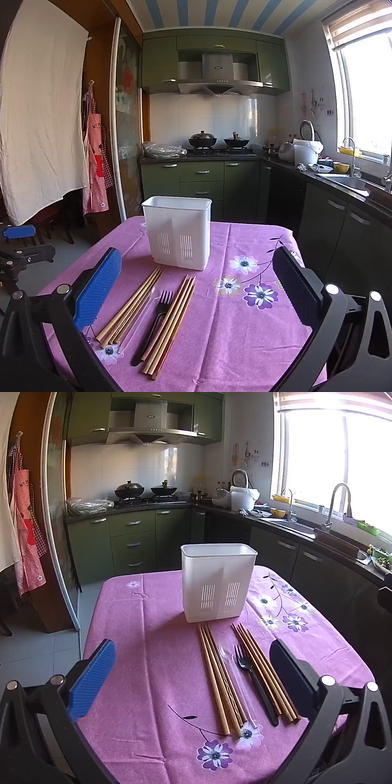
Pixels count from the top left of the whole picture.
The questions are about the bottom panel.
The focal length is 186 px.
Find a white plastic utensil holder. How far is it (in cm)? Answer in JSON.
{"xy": [218, 585], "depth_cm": 36.1}
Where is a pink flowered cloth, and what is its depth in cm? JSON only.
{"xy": [145, 639], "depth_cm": 35.6}
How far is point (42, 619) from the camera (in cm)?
112.0
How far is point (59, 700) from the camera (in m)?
0.052
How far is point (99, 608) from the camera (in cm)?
43.0
